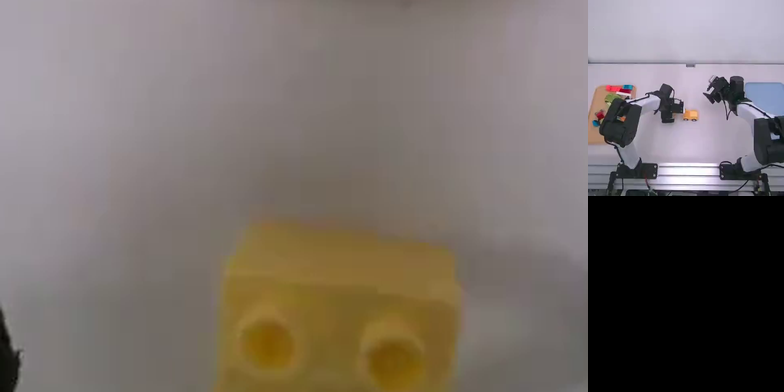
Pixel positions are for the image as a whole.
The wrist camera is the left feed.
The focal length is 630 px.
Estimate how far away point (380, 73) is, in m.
0.10
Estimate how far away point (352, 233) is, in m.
0.10
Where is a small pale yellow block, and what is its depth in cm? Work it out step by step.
Pixel: (333, 360)
Edges: (218, 352), (455, 370)
Span in the image = sqrt((455 - 218)**2 + (370 - 352)**2) = 238 px
Physical span ~ 3.1 cm
Depth = focal length * physical span / span in the image = 630 * 3.1 / 238 = 8.2 cm
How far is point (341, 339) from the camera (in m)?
0.08
